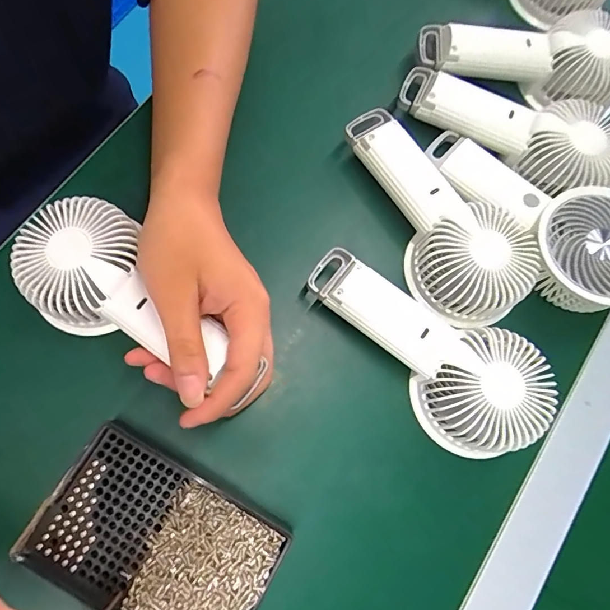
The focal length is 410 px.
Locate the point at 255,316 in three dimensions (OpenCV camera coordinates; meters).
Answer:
(-0.029, 0.007, 0.234)

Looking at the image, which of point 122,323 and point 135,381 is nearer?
point 122,323

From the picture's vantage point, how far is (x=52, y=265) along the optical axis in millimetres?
245

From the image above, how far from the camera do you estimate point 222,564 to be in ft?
0.748

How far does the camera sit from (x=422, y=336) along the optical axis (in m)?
0.279

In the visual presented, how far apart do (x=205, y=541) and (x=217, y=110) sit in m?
0.270

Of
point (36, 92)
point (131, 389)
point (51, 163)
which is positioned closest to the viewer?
point (131, 389)

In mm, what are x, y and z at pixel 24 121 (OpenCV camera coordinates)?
(-218, -141, 316)

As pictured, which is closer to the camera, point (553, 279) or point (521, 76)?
point (553, 279)

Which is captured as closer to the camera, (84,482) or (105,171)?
(84,482)

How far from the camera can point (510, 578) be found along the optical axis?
1.224 feet

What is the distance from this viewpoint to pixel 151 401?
0.277 meters

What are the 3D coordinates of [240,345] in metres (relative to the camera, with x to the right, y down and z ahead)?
(-0.037, 0.024, 0.228)

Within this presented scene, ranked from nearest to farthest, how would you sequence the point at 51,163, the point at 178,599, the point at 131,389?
the point at 178,599 → the point at 131,389 → the point at 51,163

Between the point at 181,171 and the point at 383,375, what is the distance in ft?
0.632

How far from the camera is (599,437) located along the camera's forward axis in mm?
322

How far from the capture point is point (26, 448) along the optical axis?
252mm

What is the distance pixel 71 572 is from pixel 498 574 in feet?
1.194

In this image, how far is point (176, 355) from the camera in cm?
22.6

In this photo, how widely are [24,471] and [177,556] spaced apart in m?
0.114

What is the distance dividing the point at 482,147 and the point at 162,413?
12.24 inches

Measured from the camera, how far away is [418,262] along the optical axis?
313 mm

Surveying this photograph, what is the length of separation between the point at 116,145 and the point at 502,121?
12.16 inches
